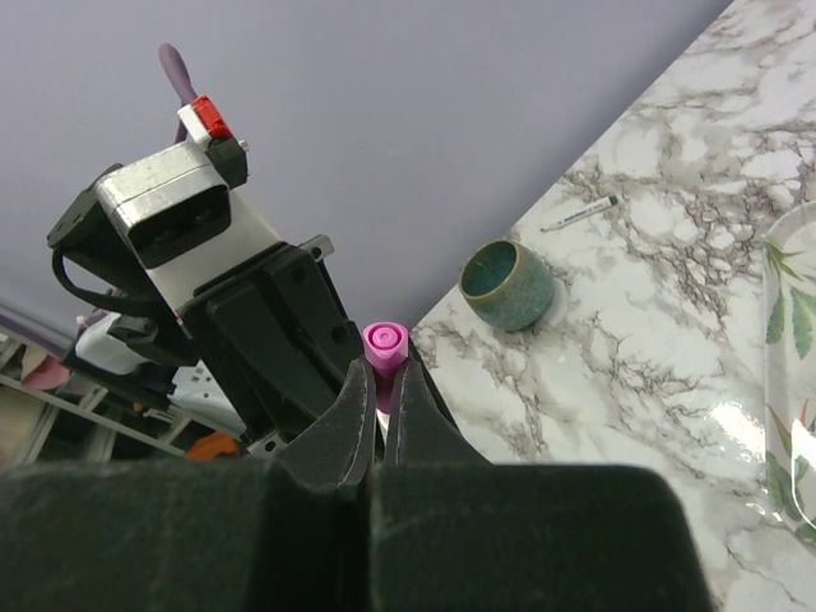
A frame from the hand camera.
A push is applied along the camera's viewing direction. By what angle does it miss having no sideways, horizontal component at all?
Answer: about 59°
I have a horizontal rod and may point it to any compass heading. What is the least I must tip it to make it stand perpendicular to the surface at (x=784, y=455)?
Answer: about 85°
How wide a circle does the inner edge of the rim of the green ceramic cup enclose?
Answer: about 8.4 cm
